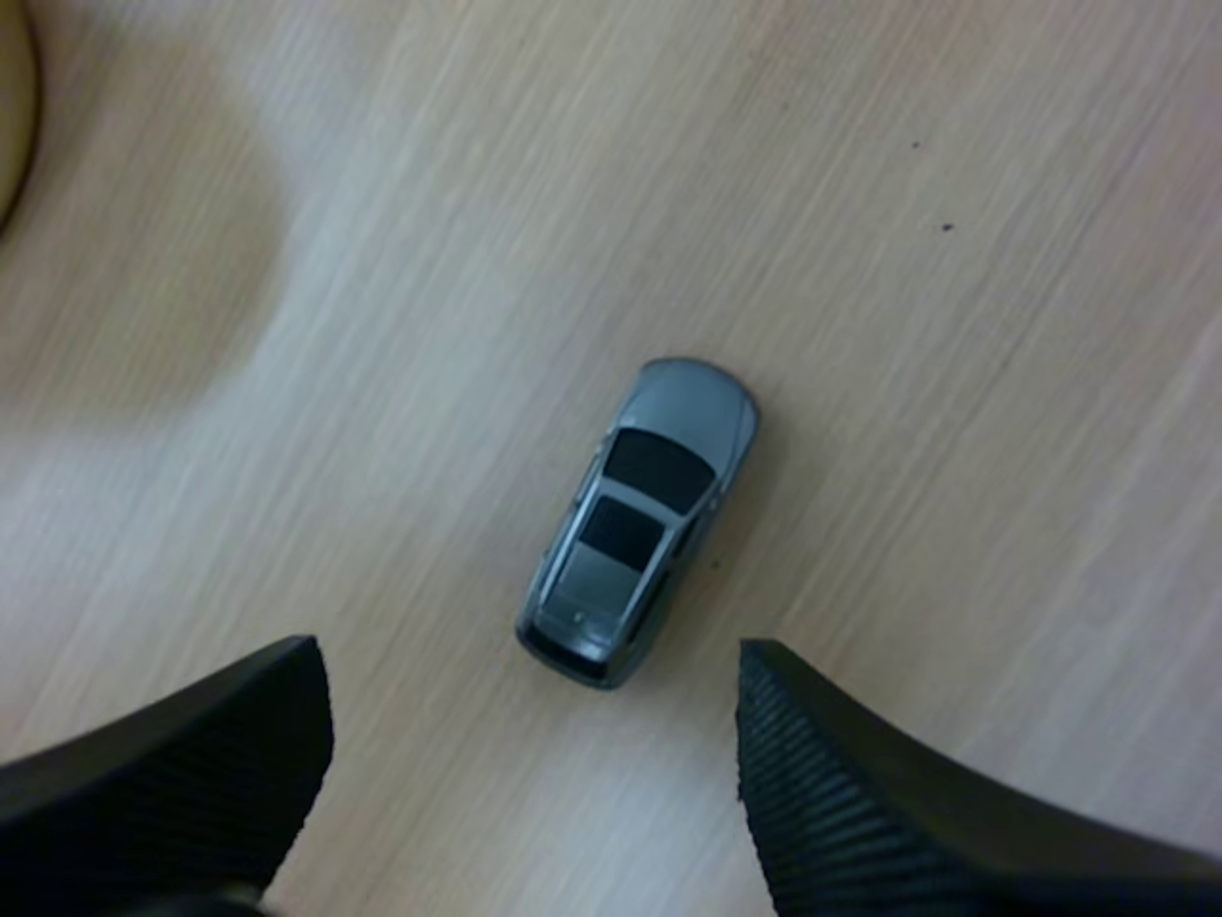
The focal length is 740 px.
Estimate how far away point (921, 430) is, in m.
0.143
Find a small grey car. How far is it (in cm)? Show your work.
Location: (636, 520)
Endpoints: (561, 669), (716, 367)
Size in pixels = sqrt((716 - 561)**2 + (669 - 367)**2) = 339 px
Real size ~ 6.4 cm
Depth = focal length * real size / size in pixels = 740 * 6.4 / 339 = 14.0 cm
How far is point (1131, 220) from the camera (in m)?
0.137
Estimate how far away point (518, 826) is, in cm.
15.8
